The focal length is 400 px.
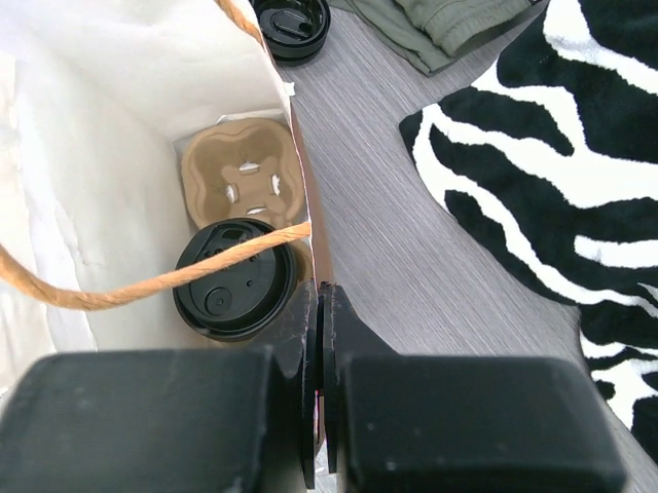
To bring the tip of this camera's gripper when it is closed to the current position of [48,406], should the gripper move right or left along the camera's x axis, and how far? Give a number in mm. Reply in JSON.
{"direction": "left", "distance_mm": 20}

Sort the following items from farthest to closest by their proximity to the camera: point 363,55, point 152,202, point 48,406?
point 363,55
point 152,202
point 48,406

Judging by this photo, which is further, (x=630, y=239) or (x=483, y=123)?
(x=483, y=123)

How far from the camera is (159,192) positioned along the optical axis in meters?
0.317

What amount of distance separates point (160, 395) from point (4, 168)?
226mm

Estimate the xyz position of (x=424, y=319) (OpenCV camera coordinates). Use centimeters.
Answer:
(9.5, 7.5, 40.8)

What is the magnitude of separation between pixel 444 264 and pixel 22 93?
36.7 centimetres

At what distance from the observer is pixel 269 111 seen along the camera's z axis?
348mm

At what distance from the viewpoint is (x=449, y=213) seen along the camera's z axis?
1.419 ft

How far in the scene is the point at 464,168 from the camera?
16.33 inches

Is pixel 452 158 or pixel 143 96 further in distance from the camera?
pixel 452 158

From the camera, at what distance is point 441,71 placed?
472mm

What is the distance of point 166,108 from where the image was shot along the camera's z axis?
1.029 feet

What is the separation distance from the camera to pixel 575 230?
355mm

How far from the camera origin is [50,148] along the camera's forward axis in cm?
21.6

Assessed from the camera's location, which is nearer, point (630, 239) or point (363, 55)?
point (630, 239)

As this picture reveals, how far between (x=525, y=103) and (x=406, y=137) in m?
0.123

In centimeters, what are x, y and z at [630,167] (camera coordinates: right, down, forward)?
(23.4, -6.1, 31.1)

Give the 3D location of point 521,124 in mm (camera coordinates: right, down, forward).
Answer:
(175, -111, 366)

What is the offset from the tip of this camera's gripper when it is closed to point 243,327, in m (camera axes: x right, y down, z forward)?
(-0.055, 0.036, 0.117)

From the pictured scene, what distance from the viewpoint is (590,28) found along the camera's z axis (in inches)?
12.61

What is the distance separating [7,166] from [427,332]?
35.4 centimetres

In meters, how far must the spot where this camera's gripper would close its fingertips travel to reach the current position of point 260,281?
0.126

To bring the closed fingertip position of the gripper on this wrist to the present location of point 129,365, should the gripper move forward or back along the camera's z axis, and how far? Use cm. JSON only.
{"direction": "back", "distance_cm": 11.5}

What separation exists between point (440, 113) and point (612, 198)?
0.187 metres

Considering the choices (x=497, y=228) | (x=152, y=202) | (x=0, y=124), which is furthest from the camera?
(x=497, y=228)

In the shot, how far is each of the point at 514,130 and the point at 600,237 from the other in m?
0.120
